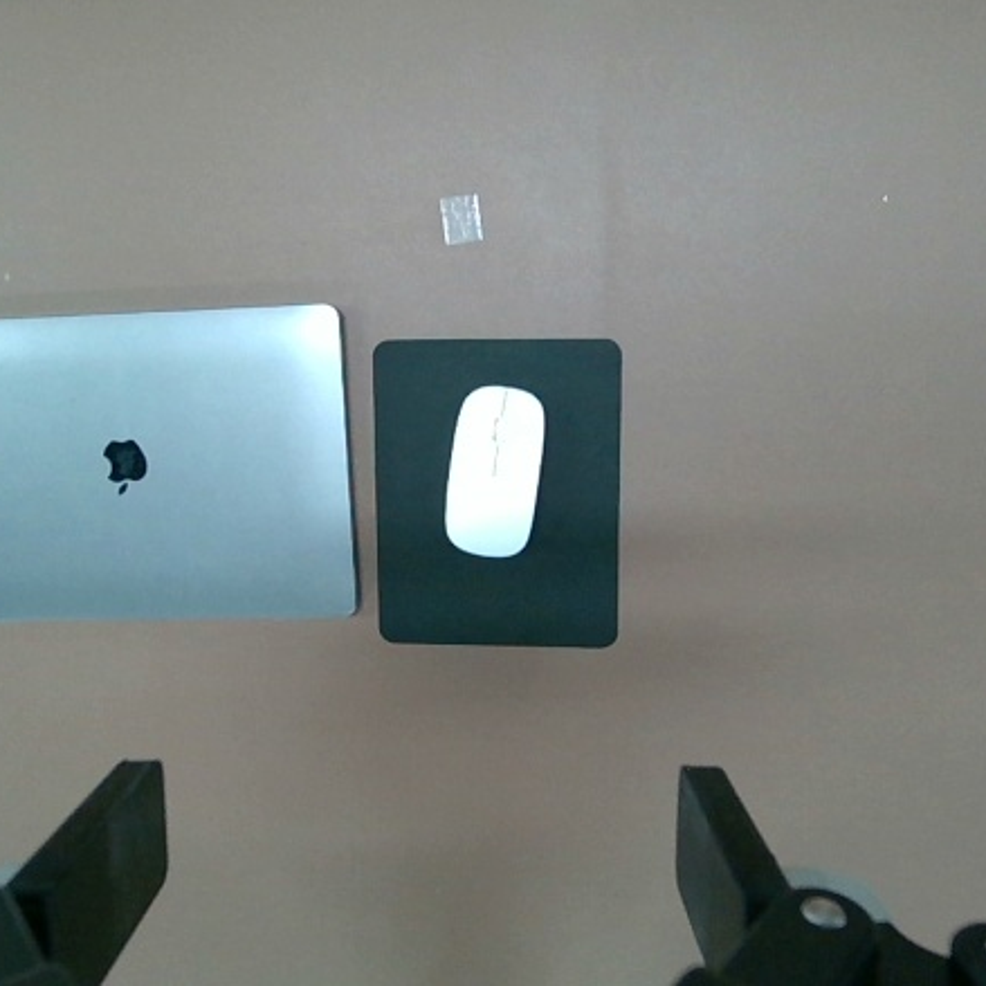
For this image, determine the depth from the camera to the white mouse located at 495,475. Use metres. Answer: 0.567 m.
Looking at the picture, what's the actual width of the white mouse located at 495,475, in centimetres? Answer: 5.9 cm.
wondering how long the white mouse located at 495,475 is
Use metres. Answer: 0.113 m.
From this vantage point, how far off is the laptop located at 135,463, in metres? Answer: 0.594 m.
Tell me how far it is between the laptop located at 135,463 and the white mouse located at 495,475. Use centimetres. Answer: 24.7 cm.
